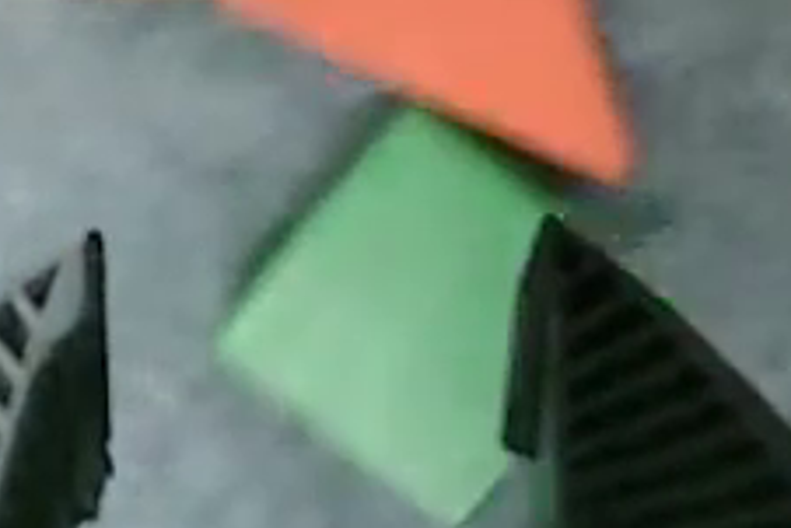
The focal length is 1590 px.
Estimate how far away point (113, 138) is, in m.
0.167
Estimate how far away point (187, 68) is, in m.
0.165
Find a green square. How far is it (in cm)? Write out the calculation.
Position in the image: (372, 319)
Edges: (327, 443), (524, 180)
Apparent size = √((524 - 327)² + (443 - 180)²) = 329 px
Real size ≈ 3.5 cm
Distance = focal length × real size / apparent size = 1590 × 3.5 / 329 = 16.9 cm
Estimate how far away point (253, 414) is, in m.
0.175
